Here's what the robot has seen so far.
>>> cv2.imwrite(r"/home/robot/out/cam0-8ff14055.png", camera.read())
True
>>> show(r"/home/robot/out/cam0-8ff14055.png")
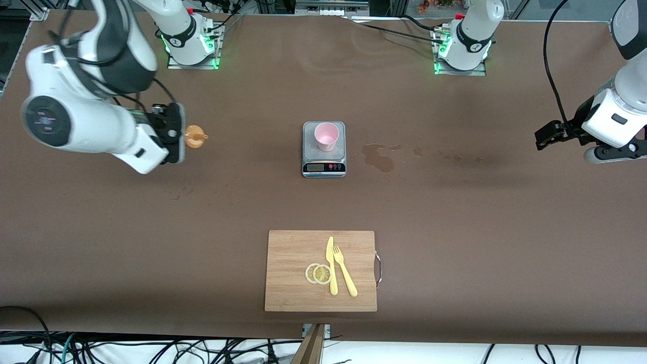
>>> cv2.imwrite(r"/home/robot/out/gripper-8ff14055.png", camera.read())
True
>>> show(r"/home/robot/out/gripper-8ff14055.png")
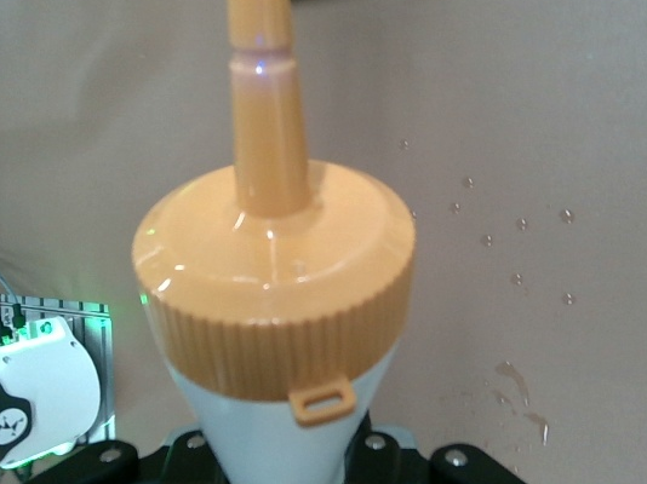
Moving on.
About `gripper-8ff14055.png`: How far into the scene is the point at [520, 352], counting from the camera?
41.1cm
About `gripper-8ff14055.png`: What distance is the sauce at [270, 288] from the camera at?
6.7cm
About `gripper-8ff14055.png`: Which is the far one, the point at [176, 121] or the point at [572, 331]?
the point at [176, 121]
